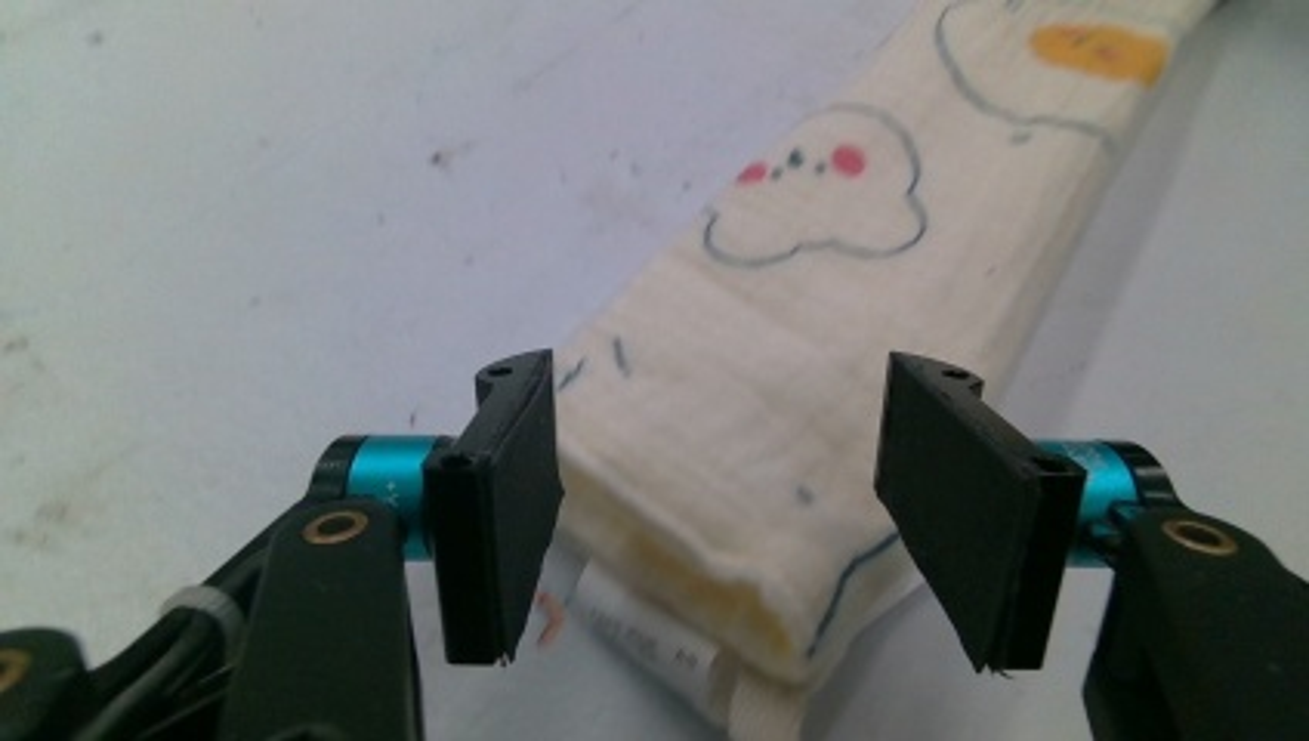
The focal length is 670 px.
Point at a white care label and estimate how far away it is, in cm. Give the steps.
Position in the image: (671, 649)
Opposite edges: (579, 589), (712, 678)
Span in the image = √((712 - 579)² + (678 - 589)²) = 160 px
Physical span ≈ 2.8 cm
Distance from the camera = focal length × physical span / span in the image = 670 × 2.8 / 160 = 11.7 cm
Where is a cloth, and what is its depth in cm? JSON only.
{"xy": [930, 165], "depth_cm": 16.2}
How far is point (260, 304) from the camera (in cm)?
17.1
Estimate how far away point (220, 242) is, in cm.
18.4
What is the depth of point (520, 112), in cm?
21.2
